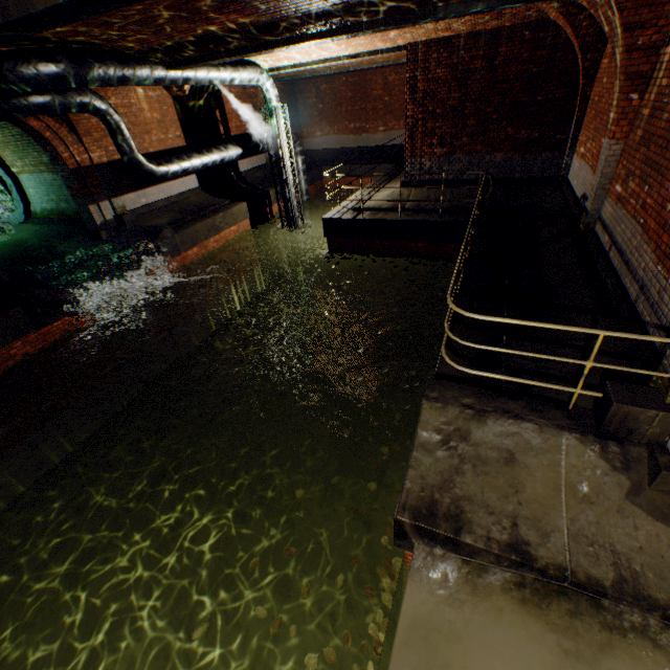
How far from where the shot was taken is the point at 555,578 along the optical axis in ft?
9.25

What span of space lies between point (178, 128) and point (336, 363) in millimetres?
11664

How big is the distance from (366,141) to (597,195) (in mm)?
17694

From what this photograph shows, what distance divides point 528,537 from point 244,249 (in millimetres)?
14802

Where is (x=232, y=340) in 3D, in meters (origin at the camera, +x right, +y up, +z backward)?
(-4.39, -0.25, -14.41)

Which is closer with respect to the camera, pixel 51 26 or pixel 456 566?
pixel 456 566

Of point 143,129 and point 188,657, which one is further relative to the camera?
point 143,129

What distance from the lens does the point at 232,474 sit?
962cm

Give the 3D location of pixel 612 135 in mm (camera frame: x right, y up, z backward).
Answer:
(4829, 3465, -5820)

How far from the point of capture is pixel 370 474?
354 inches

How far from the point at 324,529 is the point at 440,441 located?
18.7 ft

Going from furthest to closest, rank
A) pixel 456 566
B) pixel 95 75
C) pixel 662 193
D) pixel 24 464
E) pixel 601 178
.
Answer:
pixel 24 464 > pixel 95 75 > pixel 601 178 > pixel 662 193 > pixel 456 566

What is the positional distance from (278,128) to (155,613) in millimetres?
14924

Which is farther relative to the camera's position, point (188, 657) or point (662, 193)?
point (188, 657)

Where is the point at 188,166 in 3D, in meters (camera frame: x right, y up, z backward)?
(-4.97, 5.72, -11.41)

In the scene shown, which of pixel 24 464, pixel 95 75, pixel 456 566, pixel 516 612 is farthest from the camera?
pixel 24 464

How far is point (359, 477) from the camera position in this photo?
9.00 m

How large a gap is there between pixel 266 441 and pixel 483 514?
8493 millimetres

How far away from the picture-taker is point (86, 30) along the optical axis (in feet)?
20.1

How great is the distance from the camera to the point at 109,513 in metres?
8.90

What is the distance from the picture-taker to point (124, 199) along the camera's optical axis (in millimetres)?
12219

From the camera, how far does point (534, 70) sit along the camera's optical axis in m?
9.22

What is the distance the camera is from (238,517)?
28.4 ft
